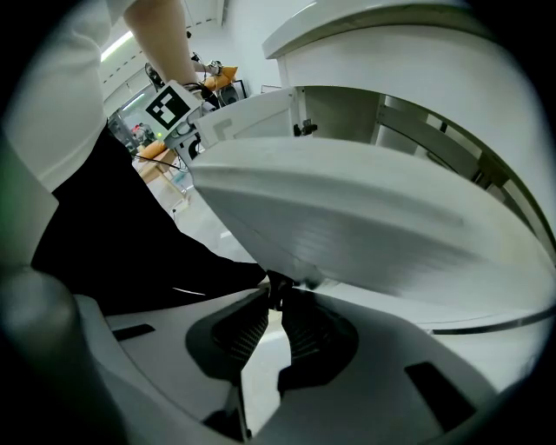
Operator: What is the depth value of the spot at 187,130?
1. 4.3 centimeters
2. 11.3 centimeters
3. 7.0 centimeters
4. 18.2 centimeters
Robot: 4
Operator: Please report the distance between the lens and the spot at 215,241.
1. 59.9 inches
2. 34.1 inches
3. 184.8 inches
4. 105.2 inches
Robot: 2
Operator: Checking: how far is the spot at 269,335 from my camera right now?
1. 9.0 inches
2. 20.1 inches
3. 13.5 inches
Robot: 2
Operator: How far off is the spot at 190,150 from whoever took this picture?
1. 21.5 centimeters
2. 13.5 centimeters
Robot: 1
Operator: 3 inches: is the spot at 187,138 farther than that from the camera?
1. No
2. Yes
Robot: 2
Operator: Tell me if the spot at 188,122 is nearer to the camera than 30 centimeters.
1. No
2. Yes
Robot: 2
